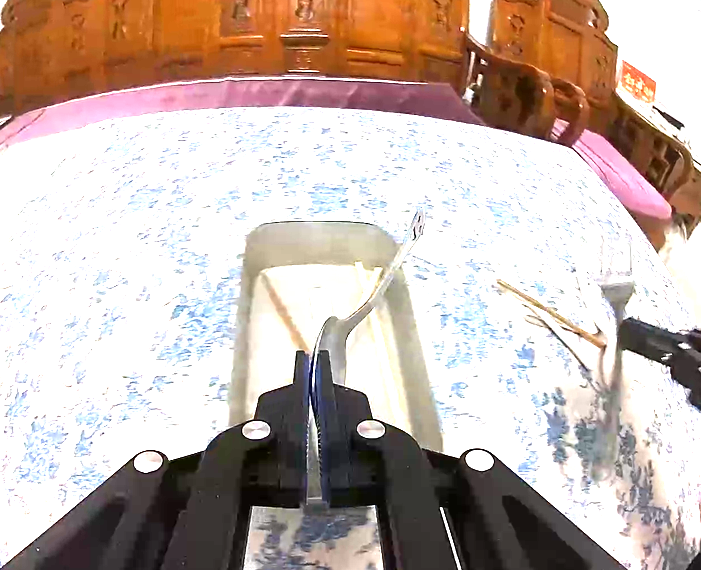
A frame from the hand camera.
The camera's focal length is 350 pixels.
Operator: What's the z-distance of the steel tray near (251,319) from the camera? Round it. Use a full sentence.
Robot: Looking through the camera, the steel tray near (251,319) is about 28 centimetres away.
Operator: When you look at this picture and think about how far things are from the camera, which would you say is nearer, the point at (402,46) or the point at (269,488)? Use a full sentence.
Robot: Checking the point at (402,46) against the point at (269,488), the one with less depth is the point at (269,488).
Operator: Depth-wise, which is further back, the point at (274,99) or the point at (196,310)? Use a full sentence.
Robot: Between the point at (274,99) and the point at (196,310), the one lying at greater depth is the point at (274,99).
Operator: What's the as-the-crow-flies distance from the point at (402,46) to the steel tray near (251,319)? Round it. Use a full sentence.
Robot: The distance separating the point at (402,46) and the steel tray near (251,319) is roughly 117 centimetres.
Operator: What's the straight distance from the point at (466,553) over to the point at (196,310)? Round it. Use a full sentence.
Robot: The segment joining the point at (466,553) and the point at (196,310) has a length of 27 centimetres.
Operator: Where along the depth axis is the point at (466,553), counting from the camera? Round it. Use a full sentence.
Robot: Looking through the camera, the point at (466,553) is about 6 centimetres away.
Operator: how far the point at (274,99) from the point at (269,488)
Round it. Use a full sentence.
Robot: A straight line from the point at (274,99) to the point at (269,488) would be 99 centimetres long.
